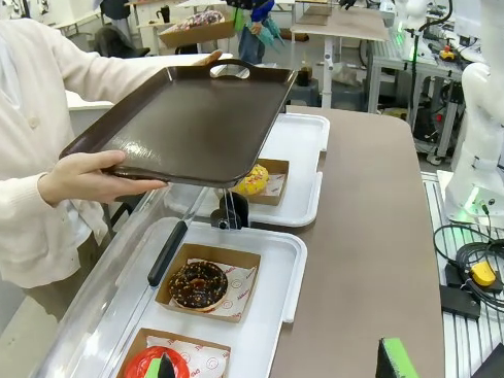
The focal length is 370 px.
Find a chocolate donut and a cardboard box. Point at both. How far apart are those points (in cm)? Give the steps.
Chocolate donut: at (198, 287), depth ~ 58.7 cm
Cardboard box: at (219, 255), depth ~ 64.1 cm
Difference in the image plane ~ 5.7 cm
Depth difference = 64.1 - 58.7 = 5.4 cm
Straight-line distance = sqrt(difference in the image plane**2 + depth difference**2) = sqrt(5.7**2 + 5.4**2) = 7.9 cm
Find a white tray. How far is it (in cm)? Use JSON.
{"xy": [297, 140], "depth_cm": 92.0}
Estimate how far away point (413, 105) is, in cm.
220.2
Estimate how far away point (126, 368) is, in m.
0.494
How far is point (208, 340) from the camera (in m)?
0.543
